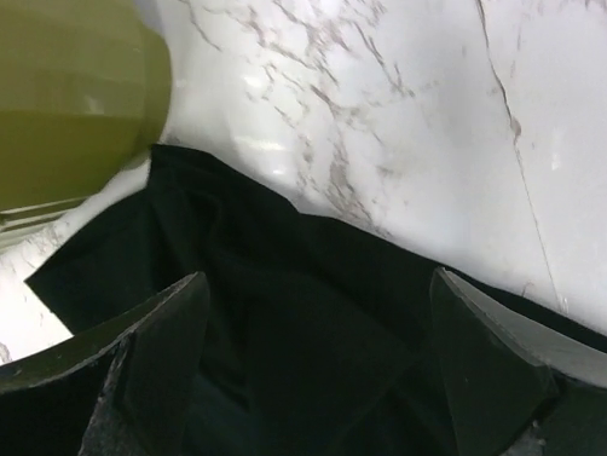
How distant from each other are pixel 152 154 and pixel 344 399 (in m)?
0.133

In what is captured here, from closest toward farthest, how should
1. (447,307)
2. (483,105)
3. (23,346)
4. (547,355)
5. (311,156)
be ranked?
(547,355), (447,307), (483,105), (311,156), (23,346)

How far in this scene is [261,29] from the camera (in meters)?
0.209

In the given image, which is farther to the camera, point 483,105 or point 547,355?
point 483,105

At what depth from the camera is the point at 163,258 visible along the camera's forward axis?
199 mm

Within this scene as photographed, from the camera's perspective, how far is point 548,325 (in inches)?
6.80

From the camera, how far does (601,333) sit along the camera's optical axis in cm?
17.1

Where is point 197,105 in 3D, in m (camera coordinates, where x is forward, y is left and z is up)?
(0.228, 0.050, 0.059)

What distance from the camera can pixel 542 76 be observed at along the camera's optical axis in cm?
16.6

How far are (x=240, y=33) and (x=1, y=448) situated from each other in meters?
0.194

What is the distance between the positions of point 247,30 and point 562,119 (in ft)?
0.447

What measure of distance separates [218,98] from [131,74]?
0.132 ft

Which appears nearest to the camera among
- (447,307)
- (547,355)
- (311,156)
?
(547,355)

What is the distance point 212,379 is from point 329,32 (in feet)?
0.494

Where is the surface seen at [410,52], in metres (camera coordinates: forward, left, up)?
(0.184, -0.042, 0.069)

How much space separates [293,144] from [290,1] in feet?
0.198

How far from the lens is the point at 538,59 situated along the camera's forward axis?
0.166 meters

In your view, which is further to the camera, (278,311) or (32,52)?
(278,311)

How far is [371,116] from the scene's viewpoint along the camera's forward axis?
0.195 m

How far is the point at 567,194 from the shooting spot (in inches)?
6.65

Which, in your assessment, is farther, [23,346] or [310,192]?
[23,346]

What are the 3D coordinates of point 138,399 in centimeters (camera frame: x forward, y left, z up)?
(9.5, 3.3, -3.4)

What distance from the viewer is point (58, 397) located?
6.7 cm
